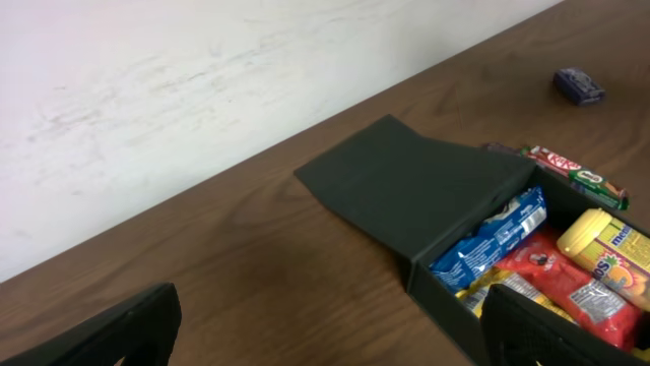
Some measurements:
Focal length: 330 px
Left/right offset of the container at pixel <607, 248> with respect to the end effector?
A. left: 26.4 cm B. right: 26.4 cm
B
Horizontal alignment with the blue packet at pixel <479, 250> requires moving which way, left or right?
A. left B. right
B
What direction, left or right, puts the gripper in line with the lid at pixel <594, 219>?
A. right B. left
A
depth from camera for the container at pixel <607, 248>
A. 30.6 cm B. 65.0 cm C. 138.3 cm
A
